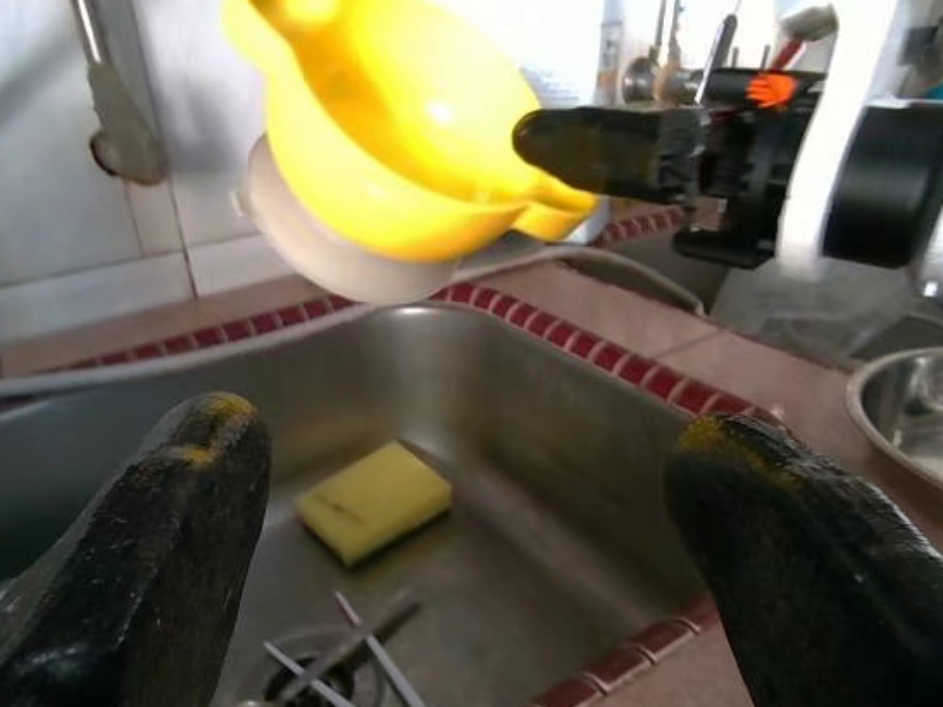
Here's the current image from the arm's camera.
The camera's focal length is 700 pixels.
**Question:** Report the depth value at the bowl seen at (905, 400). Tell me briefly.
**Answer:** Close to 33.0 cm.

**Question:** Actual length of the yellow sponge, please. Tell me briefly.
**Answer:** Roughly 9.4 cm at its longest.

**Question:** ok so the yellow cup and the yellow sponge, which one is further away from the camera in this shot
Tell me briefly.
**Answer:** Looks like the yellow sponge.

